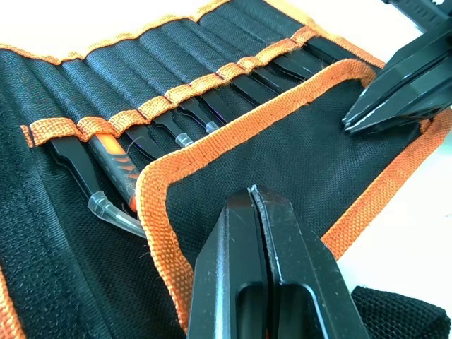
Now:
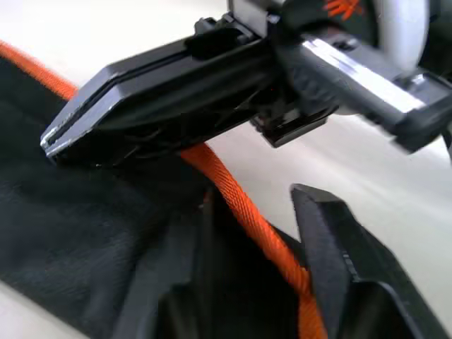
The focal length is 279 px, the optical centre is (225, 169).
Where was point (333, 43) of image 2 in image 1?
out of view
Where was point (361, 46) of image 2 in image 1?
out of view
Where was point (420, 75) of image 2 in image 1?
out of view
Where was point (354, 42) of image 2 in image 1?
out of view
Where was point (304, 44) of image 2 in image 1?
out of view
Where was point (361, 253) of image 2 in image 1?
on the gripper
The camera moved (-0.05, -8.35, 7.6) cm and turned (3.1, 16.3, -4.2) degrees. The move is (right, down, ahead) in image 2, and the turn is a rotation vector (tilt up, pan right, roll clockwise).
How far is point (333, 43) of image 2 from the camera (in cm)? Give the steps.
Match in image 1: out of view, so can't triangulate
Depth by eye: about 7.2 cm
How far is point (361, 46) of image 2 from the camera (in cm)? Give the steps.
Match in image 1: out of view, so can't triangulate
Depth by eye: about 6.9 cm
